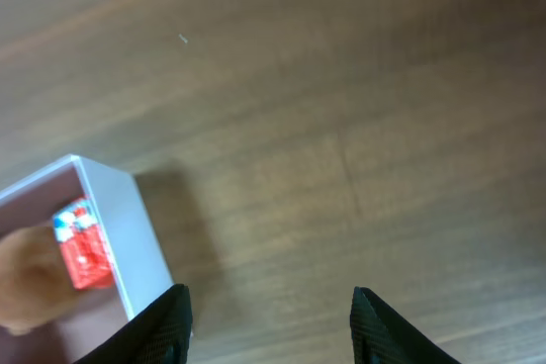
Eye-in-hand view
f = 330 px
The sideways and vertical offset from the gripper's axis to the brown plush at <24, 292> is 22.3 cm left and 14.4 cm down.
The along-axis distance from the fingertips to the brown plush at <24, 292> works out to 15.2 cm.
